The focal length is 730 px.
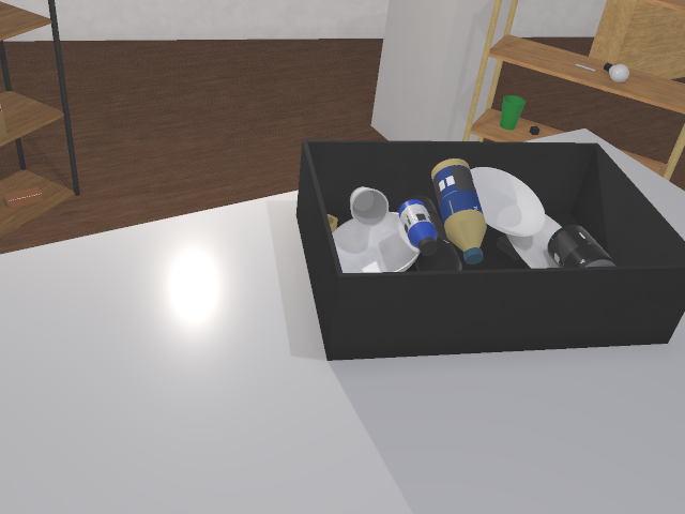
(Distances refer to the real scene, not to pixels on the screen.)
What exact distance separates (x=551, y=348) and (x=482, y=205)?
0.946ft

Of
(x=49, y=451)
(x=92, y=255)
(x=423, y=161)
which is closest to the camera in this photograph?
(x=49, y=451)

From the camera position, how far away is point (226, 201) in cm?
266.3

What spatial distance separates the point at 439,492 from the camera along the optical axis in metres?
0.976

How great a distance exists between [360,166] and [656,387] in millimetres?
647

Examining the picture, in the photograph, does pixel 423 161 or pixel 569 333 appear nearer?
pixel 569 333

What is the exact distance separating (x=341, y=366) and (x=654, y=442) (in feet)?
1.570

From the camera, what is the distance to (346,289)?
1.061 m

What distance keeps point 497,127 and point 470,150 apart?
1.336m

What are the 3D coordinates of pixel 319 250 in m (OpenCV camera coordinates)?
(-0.038, -0.011, 1.194)

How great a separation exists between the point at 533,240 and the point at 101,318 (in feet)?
2.579

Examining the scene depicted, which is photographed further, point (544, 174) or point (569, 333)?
point (544, 174)

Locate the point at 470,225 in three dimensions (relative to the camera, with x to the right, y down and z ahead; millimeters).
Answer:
(209, -52, 1194)

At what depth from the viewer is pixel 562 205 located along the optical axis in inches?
60.87

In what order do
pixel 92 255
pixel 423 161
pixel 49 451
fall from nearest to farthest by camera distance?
pixel 49 451
pixel 92 255
pixel 423 161

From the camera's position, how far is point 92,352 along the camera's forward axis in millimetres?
1107

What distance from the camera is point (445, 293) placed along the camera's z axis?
1.101 m

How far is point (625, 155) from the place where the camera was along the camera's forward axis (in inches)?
71.44

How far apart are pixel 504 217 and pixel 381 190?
0.826 ft

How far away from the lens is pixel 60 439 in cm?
97.8

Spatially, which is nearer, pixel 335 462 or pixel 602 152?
pixel 335 462

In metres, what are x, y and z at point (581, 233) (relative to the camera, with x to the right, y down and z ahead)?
(0.428, -0.041, 1.309)

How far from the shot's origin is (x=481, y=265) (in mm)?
1384
